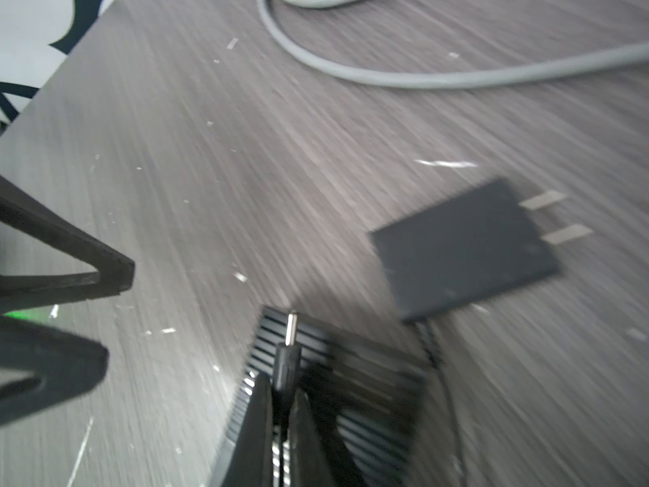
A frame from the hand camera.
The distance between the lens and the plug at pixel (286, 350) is 80 mm.
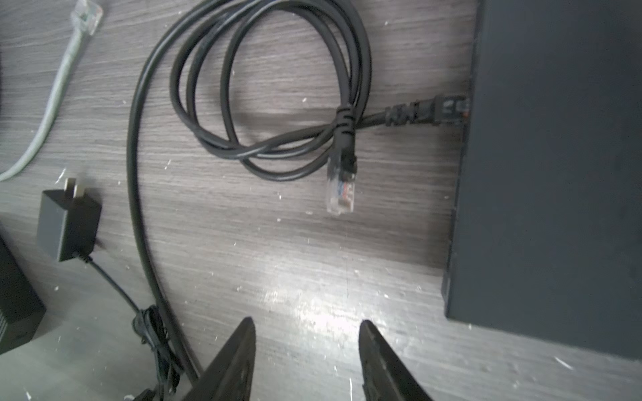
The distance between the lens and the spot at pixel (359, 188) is 131 mm.
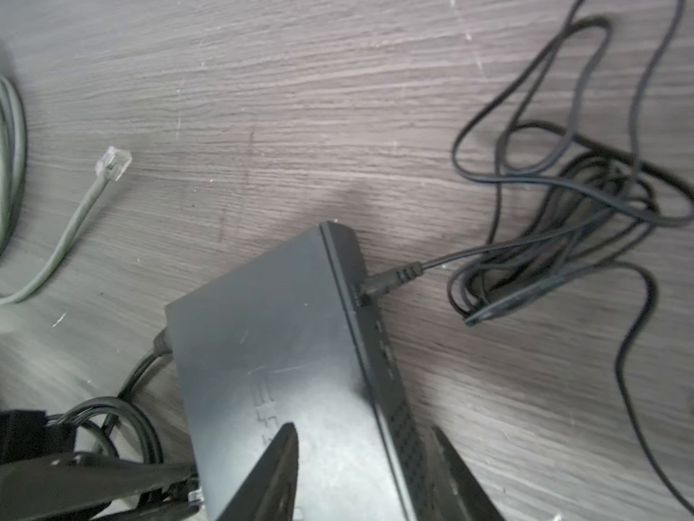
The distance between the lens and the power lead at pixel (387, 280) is 118 mm.
